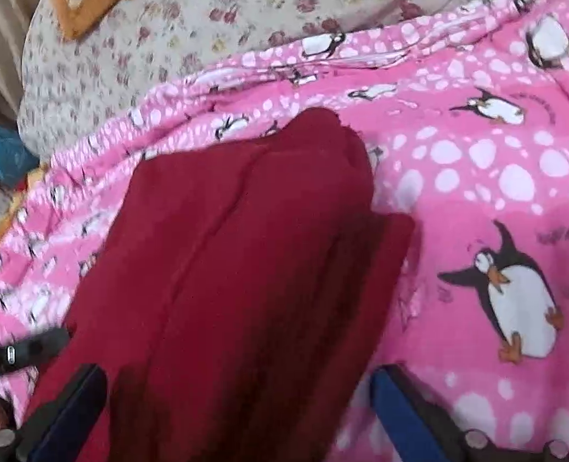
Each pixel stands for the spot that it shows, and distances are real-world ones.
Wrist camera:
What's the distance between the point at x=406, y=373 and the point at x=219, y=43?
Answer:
Approximately 44.9 cm
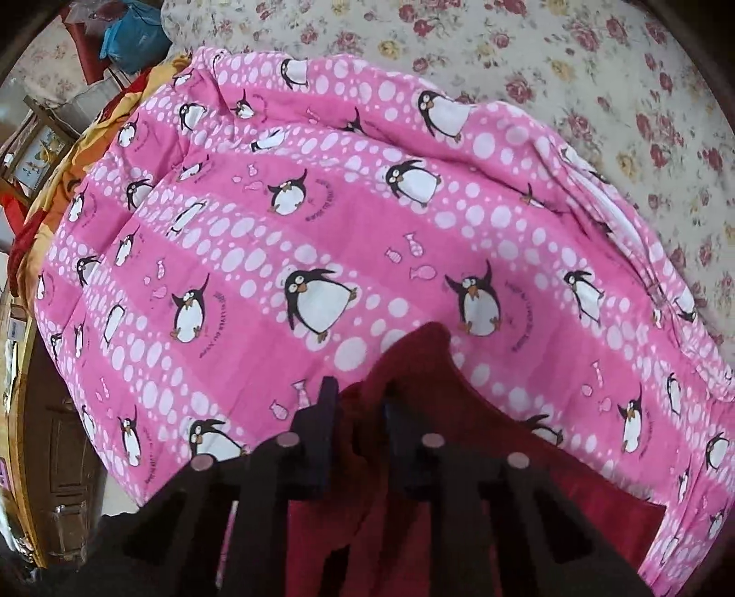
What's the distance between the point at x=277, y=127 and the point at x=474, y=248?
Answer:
Approximately 27.8 cm
